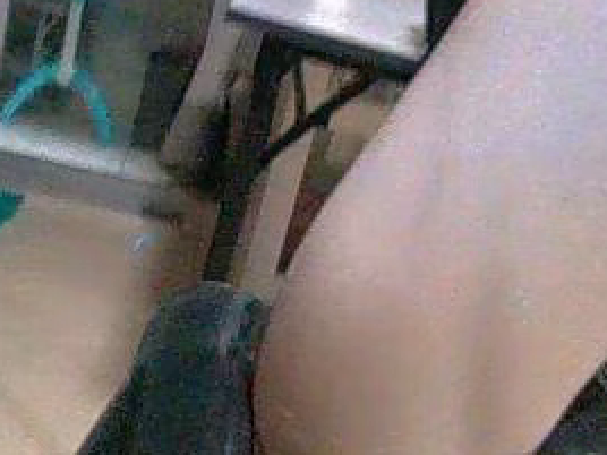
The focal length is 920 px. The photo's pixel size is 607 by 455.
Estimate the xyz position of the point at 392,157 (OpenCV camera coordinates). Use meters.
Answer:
(0.006, -0.005, 0.062)

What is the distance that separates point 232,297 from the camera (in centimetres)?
7.8

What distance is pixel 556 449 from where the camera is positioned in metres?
0.063

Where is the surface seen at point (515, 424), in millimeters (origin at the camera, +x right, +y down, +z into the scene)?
(14, 13, 61)

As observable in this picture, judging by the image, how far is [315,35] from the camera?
2.735ft

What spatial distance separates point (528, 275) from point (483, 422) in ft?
0.034

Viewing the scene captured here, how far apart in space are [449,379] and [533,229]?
0.011 meters

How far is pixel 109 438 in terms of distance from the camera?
0.063 m

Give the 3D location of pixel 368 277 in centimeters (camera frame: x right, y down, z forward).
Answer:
(0.4, 0.3, 6.1)

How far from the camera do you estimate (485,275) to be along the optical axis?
5.9 cm

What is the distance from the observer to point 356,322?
0.061 m

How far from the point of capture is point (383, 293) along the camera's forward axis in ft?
0.199

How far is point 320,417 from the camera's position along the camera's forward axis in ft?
0.208

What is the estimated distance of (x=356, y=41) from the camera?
0.832m

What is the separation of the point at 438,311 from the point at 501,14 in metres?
0.020
